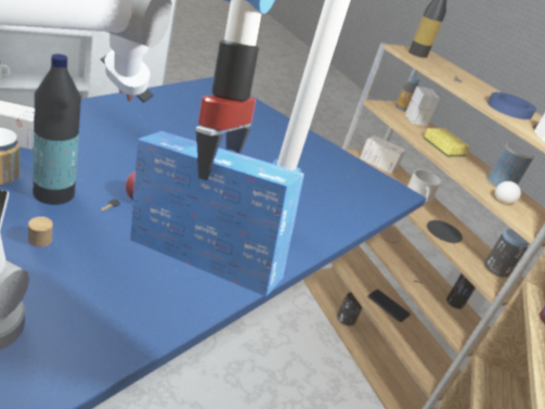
Which has the lower depth value, the box at pixel (9,120) or the bottle at pixel (55,135)? The bottle.
what's the real distance the box at pixel (9,120) to the bottle at pixel (55,135) Around 281 millimeters.
Judging from the image, how far is the spot at pixel (140,88) from the jar at pixel (0,155)? Around 407 millimeters.
The spot at pixel (276,238) is how far from the spot at pixel (64,171)? Around 563 millimeters.
What's the range from the camera to the jar at pixel (0,155)? Around 1028 millimeters.
Given the spot at pixel (2,124) and the spot at pixel (276,238), return the one farther from the camera. The spot at pixel (2,124).
Which one is farther, camera-wise: the spot at pixel (140,88) or the spot at pixel (144,39)? The spot at pixel (140,88).
camera distance: the spot at pixel (111,45) less than the spot at pixel (516,191)? Return a boolean. True
